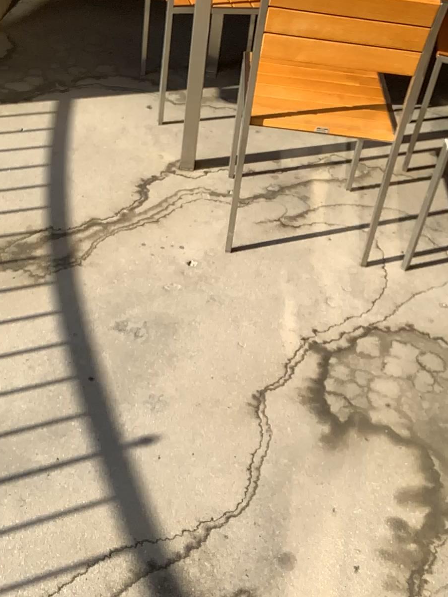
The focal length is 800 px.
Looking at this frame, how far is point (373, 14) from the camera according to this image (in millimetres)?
1960

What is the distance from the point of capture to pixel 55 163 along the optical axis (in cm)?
277

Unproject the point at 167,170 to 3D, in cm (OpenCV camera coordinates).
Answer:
(-20, -45, 282)

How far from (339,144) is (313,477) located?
1.65 metres

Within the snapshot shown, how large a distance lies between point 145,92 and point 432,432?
1923 millimetres

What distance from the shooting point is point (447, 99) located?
3411 mm

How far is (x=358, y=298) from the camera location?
94.1 inches

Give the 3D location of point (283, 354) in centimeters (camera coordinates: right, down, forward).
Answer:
(16, 15, 216)

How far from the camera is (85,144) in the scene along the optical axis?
114 inches

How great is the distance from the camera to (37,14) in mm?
3725

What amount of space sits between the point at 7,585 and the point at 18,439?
36 cm

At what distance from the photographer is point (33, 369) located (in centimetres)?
201

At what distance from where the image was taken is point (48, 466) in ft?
5.88

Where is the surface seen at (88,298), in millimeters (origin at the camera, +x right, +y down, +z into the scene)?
(-375, -1, 2240)

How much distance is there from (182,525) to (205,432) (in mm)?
270

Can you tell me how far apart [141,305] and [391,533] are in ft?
3.01

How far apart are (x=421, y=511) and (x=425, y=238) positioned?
3.72ft

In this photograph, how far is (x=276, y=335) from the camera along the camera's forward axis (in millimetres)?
2217
